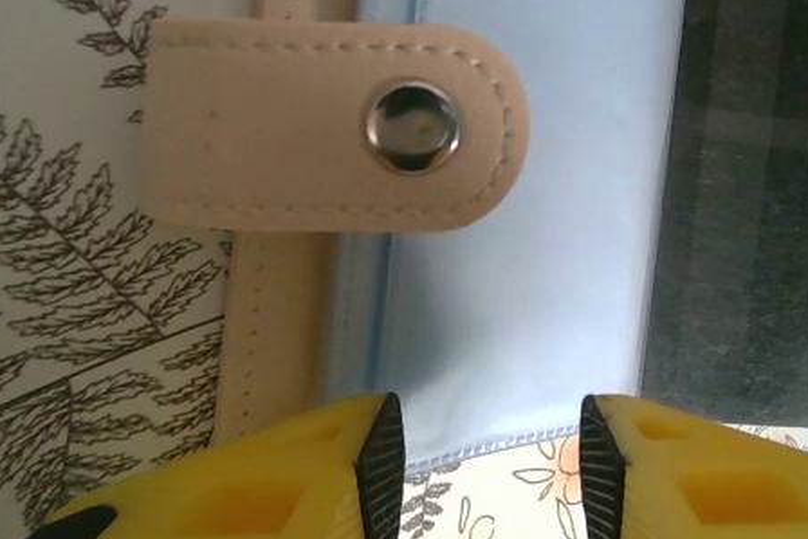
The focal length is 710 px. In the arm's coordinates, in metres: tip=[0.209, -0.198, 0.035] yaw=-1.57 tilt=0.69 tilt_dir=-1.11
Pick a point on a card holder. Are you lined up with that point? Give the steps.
Card holder: pixel (509, 96)
Going straight down, the gripper lands at: (431, 383)
Error right in the picture ≈ -0.006 m (as if seen from straight overhead; perspective puts the point's pixel right of the landing spot)
Error up in the picture ≈ 0.044 m
Picture right, in the arm's axes = (cos(yaw), sin(yaw)) = (cos(-1.57), sin(-1.57)) = (0.001, -1.000)
Picture up, in the arm's axes = (-sin(yaw), cos(yaw)) = (1.000, 0.001)
Move = error right * picture right + error up * picture up = -0.006 * (0.001, -1.000) + 0.044 * (1.000, 0.001) = (0.044, 0.006) m
Goal = tip + move = (0.209, -0.198) + (0.044, 0.006) = (0.253, -0.192) m
Length of the move = sqrt(0.044^2 + 0.006^2) = 0.044 m
Lined up (within 0.02 m)? 0.044 >= 0.02, so no
